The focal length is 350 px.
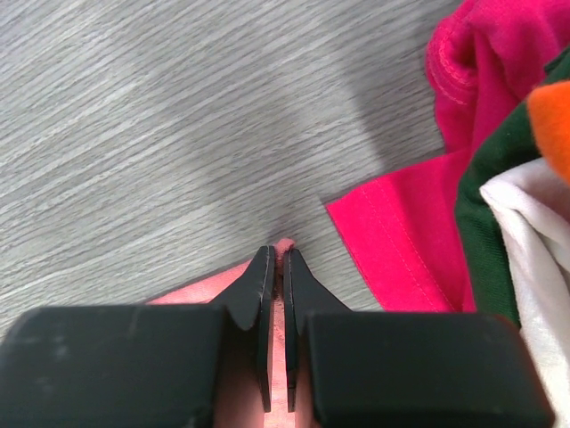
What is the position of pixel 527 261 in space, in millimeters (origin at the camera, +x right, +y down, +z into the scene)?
(65, 13, 92)

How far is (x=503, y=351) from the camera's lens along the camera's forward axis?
0.032m

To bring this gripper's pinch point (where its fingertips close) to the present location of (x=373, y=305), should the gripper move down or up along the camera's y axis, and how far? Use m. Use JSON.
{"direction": "down", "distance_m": 0.022}

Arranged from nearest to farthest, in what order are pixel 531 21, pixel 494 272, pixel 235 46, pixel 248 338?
pixel 248 338 → pixel 531 21 → pixel 494 272 → pixel 235 46

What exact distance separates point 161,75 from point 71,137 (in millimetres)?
50

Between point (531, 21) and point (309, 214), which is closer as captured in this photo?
point (531, 21)

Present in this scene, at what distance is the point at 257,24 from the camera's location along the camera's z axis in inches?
5.16

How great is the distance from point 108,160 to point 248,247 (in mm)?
72

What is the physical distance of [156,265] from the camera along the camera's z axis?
0.529 feet

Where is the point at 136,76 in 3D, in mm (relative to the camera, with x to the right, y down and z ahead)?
(-61, -56, 141)

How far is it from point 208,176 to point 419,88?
3.54 inches

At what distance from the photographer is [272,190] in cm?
14.6

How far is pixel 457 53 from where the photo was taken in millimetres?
105

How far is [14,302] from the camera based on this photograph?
176 millimetres

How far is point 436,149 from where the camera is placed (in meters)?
0.134

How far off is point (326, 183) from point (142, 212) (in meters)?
0.083

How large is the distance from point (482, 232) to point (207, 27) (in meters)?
0.123

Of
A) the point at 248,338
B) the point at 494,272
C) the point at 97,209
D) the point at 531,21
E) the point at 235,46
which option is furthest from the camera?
the point at 97,209

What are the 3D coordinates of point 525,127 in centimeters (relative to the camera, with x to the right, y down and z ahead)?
(5.8, -2.1, 8.3)

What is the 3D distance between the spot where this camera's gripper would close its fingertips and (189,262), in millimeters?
43

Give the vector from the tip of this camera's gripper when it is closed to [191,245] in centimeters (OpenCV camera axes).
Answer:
(-4.0, -0.4, 0.7)

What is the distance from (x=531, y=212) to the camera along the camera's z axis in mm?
83

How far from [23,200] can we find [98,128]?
2.10 inches

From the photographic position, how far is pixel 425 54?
0.126 meters

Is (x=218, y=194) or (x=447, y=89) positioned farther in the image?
(x=218, y=194)

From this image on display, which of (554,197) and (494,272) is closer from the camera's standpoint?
(554,197)

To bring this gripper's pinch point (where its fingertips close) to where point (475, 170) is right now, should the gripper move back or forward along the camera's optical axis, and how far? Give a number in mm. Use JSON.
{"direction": "back", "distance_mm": 47}
